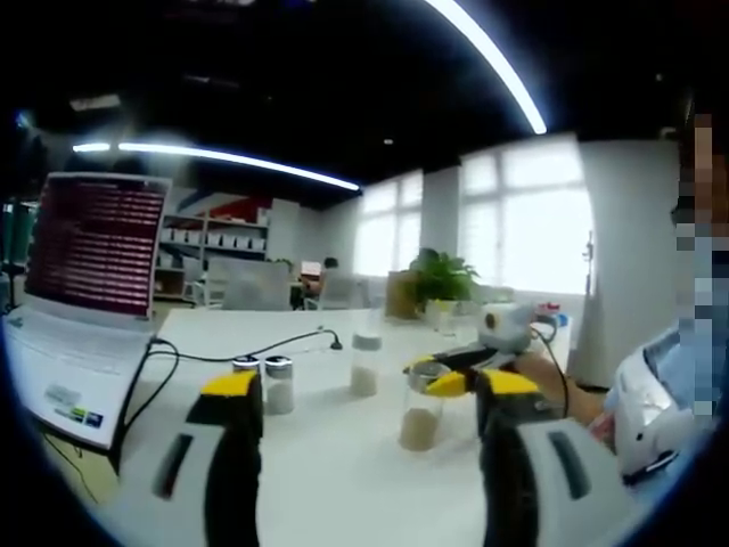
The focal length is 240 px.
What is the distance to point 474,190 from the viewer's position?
2.709 meters

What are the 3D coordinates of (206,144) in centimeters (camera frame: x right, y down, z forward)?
(-269.2, -207.0, 280.2)

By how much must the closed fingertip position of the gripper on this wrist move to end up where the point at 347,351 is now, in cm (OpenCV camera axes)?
(-6.5, 19.0, 55.2)

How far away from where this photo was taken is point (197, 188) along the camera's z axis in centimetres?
393.1

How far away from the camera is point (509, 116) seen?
2015 millimetres

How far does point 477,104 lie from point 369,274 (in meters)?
3.195

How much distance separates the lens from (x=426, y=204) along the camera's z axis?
3292mm

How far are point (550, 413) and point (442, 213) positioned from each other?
3252 mm

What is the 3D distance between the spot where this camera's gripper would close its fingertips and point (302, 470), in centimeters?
21.5

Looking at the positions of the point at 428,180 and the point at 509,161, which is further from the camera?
the point at 428,180

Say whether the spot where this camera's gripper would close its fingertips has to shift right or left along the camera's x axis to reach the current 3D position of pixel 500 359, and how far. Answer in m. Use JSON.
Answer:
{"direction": "right", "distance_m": 0.173}

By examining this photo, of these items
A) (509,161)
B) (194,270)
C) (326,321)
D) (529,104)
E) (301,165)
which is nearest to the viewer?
(326,321)

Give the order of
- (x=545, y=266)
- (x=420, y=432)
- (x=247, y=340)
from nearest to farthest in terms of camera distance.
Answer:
(x=420, y=432) < (x=247, y=340) < (x=545, y=266)

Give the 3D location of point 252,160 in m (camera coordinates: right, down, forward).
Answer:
(-1.821, -1.694, 3.050)

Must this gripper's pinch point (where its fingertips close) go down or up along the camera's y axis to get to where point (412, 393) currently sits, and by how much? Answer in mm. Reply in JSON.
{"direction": "down", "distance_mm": 105}

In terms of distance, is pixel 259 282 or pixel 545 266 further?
pixel 545 266

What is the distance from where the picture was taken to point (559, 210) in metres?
1.850

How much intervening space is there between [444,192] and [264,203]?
3.864 metres

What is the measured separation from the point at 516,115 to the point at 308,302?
11.379ft

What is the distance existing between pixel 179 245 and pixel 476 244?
5282 mm

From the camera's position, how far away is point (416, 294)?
119.1 cm

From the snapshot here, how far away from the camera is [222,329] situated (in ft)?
2.245

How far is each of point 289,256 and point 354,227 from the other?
1.623m

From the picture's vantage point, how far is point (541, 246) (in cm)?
201.8

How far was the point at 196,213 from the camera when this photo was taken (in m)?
3.945

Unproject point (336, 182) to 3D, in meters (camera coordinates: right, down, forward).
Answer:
(-0.618, -1.579, 4.070)
